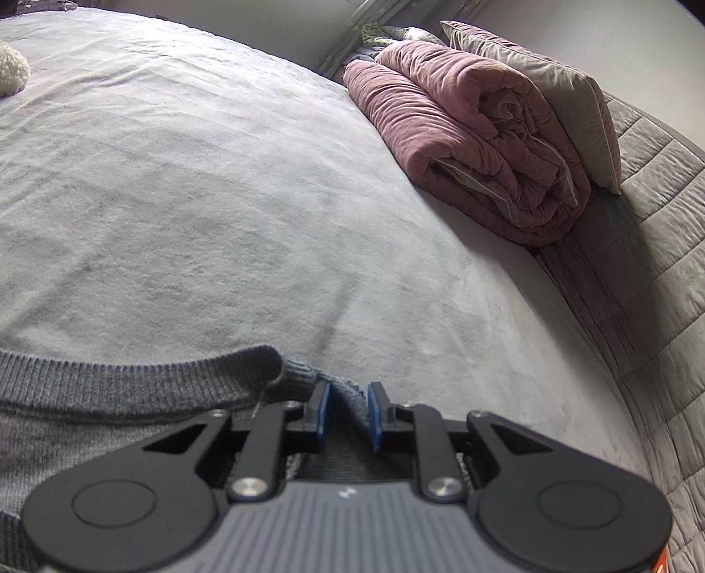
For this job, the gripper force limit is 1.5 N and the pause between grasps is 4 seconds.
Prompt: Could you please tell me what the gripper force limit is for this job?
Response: 1.5 N

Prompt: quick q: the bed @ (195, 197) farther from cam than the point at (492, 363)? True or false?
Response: False.

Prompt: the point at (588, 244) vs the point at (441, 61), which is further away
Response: The point at (588, 244).

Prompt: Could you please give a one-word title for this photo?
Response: Bedroom

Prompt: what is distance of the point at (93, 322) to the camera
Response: 4.4 inches.

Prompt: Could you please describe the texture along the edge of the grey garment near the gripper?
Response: The edge of the garment has a ribbed knit texture.

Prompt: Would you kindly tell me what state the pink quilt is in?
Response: The pink quilt is folded up into a thick bundle.

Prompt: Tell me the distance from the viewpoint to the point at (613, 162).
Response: 22.1 inches.

